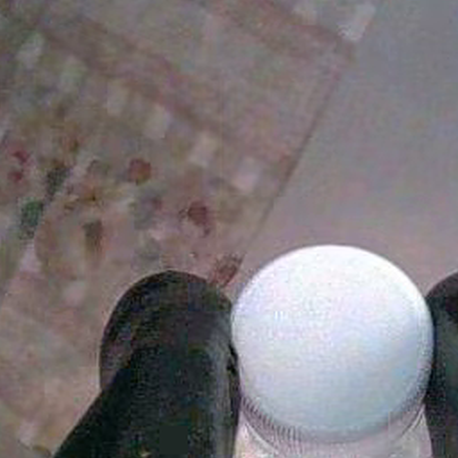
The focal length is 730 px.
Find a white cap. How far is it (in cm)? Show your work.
Position in the image: (331, 374)
Edges: (332, 245), (332, 442)
Size in pixels = 442 - 245 = 197 px
True size ≈ 2.6 cm
Distance from the camera = focal length · true size / size in pixels = 730 · 2.6 / 197 = 9.6 cm
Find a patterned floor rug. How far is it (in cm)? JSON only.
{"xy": [124, 122], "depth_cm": 68.2}
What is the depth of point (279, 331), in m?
0.10
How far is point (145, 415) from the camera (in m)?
0.07
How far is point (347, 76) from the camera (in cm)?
62.7
